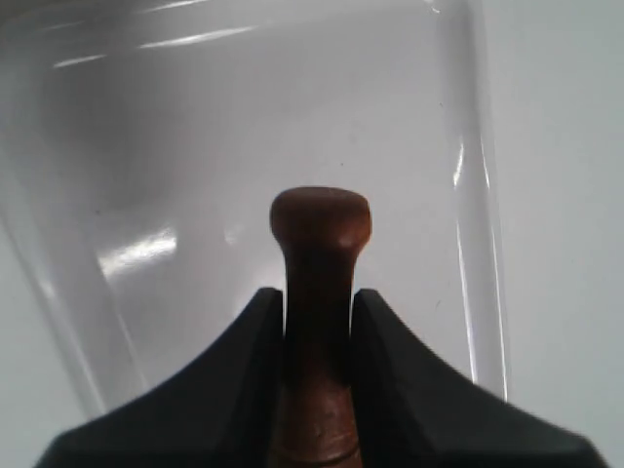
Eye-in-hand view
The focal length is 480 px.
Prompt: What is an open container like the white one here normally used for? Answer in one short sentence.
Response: It is normally used for holding or carrying things.

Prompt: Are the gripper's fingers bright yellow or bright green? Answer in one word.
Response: Black.

Prompt: Looking at this photo, is the pestle seen at [320, 226] farther from the camera than the tray seen at [195, 145]?
Response: No

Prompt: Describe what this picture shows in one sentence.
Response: A black two-fingered gripper holds a dark reddish-brown, rounded-ended object over a shiny white tray or box.

